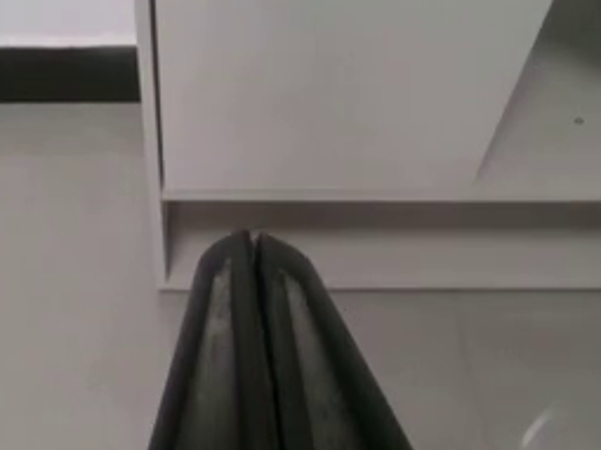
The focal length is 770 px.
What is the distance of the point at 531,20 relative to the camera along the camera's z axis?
0.464m

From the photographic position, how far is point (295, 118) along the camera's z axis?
0.499 meters

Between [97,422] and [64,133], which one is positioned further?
[64,133]

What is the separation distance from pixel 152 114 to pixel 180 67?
0.135 feet

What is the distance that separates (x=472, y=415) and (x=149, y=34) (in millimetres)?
378

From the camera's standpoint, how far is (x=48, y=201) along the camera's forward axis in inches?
26.98

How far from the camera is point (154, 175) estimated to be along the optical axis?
0.522 meters

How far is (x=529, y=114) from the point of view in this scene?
626 mm

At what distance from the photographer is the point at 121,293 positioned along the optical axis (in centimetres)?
63.5

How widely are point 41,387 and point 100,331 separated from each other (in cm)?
6.7

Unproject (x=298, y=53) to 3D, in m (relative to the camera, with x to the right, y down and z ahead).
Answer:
(-0.004, -0.098, 0.460)

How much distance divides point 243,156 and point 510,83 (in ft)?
0.556

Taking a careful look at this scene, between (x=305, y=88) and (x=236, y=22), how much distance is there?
6.4cm

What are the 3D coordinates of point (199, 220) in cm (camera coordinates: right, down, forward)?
(-9.1, -0.3, 66.9)

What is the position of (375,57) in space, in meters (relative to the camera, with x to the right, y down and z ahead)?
(0.041, -0.096, 0.469)

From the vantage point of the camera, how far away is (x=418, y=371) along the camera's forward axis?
2.062ft

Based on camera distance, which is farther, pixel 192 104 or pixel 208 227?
pixel 208 227

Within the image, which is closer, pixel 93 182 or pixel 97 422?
pixel 97 422

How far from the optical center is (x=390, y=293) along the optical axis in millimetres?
674

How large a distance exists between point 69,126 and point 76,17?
0.104 m

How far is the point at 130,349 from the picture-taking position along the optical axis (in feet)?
1.980
